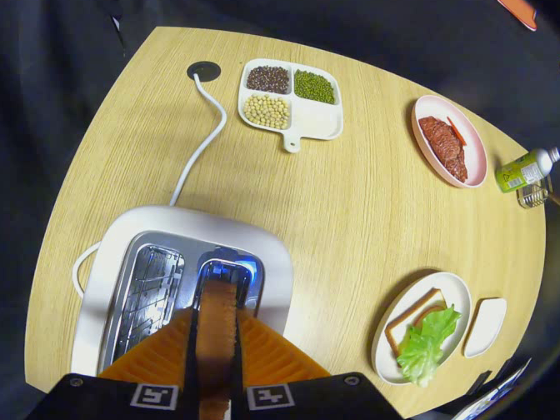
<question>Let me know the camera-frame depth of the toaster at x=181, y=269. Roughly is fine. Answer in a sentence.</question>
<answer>The toaster at x=181, y=269 sits about 16 cm away.</answer>
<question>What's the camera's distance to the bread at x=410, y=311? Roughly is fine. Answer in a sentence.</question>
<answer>The camera is 33 cm from the bread at x=410, y=311.</answer>
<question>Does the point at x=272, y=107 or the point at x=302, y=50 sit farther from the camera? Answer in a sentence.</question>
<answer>The point at x=302, y=50 lies farther out.</answer>
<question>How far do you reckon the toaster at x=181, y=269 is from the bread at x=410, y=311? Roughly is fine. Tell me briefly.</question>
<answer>Around 32 cm.</answer>
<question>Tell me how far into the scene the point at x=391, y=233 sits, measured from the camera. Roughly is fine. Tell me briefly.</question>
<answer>36 cm.</answer>
